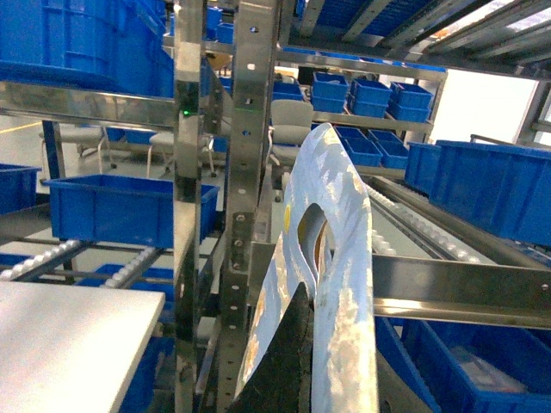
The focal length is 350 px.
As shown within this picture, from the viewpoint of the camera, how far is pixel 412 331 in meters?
1.139

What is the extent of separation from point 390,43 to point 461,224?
2.197 feet

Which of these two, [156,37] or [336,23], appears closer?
[156,37]

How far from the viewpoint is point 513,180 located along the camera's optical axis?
0.645 m

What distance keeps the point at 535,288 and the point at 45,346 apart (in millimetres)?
743

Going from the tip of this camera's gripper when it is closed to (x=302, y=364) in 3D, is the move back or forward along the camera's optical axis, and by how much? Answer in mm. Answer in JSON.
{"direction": "back", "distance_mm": 33}

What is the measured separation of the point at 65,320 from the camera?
1.835 ft

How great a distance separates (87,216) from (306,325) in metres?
1.131

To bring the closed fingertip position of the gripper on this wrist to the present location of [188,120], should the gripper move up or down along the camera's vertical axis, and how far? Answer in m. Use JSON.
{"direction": "up", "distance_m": 0.165}

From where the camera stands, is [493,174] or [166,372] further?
[166,372]

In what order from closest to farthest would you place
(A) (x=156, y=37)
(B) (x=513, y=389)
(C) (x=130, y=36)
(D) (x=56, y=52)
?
(D) (x=56, y=52) < (C) (x=130, y=36) < (A) (x=156, y=37) < (B) (x=513, y=389)

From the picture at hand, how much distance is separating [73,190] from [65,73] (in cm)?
62.8

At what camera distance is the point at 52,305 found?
0.588 meters

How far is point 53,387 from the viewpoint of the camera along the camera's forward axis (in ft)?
1.481

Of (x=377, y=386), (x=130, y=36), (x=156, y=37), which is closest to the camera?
(x=377, y=386)

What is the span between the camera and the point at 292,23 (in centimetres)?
102.3

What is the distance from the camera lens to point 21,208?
124.5 centimetres

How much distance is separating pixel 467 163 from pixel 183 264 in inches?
25.97

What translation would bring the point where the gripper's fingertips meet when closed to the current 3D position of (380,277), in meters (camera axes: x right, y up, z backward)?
(0.139, -0.072, -0.417)

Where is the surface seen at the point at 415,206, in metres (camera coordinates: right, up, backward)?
(0.397, 0.023, -1.029)

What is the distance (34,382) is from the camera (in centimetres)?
45.5

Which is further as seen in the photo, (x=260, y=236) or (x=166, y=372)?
(x=166, y=372)

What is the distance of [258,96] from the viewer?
20.71 inches

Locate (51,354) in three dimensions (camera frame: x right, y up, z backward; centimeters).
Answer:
(-33.3, -20.2, -49.6)

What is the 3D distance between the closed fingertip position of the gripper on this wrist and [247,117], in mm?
475

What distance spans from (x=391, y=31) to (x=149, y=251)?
3.271ft

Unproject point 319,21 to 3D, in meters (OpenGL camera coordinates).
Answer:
(0.112, 0.577, -1.025)
